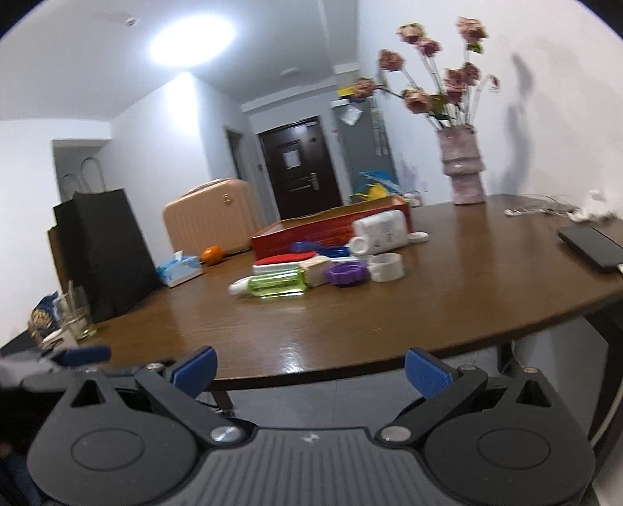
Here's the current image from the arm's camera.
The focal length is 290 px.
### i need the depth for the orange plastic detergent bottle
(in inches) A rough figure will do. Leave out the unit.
no orange plastic detergent bottle visible

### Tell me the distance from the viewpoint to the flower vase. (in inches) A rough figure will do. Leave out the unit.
28

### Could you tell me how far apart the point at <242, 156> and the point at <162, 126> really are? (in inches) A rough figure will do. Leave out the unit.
60

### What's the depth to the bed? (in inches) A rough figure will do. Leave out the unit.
not visible

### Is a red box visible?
yes

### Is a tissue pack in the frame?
yes

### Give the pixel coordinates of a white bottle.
<375, 232>

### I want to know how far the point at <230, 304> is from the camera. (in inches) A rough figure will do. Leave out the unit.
17

